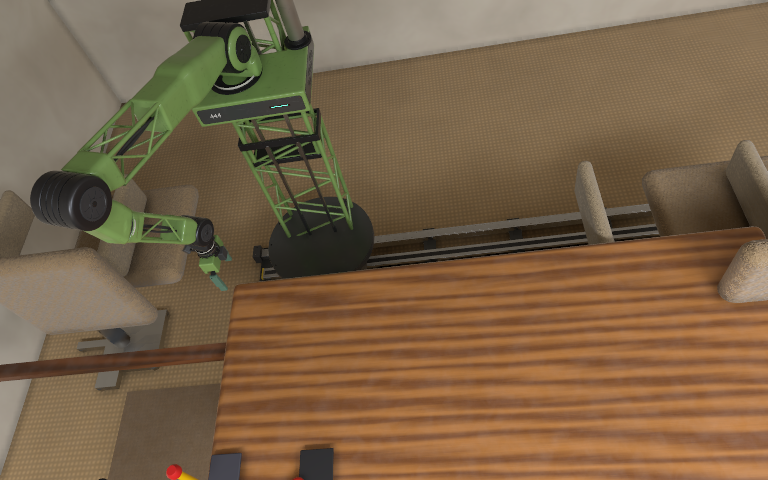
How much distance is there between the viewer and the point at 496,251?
109.28 inches

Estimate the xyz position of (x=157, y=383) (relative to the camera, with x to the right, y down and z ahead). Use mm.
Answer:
(-1044, 661, 2724)

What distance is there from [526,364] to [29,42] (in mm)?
3028

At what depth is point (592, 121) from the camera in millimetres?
3150

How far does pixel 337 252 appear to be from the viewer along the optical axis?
2.641 metres

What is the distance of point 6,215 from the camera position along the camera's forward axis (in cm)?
249.6

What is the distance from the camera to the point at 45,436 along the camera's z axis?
2672 mm

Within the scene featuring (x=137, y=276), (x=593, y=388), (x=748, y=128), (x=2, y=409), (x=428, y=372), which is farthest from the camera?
(x=748, y=128)

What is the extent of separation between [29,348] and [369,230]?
175.5 cm

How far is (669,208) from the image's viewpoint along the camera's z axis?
84.32 inches

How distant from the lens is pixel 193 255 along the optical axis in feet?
10.196

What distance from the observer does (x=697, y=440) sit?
59.05 inches

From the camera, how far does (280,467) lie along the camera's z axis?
1642mm

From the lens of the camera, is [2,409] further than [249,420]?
Yes

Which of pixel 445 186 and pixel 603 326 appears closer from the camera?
pixel 603 326

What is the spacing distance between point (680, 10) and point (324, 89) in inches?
84.71

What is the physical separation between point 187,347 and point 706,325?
159.3 cm

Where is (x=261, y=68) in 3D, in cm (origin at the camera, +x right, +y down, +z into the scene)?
(-37.8, -52.9, 182.3)

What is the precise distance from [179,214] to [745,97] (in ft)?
9.420

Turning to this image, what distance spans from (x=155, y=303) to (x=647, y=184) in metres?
2.333

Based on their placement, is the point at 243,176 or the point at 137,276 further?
the point at 243,176

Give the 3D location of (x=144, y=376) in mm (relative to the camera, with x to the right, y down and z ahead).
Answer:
(-1116, 636, 2756)

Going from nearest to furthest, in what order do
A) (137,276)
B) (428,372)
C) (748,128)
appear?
(428,372) < (137,276) < (748,128)
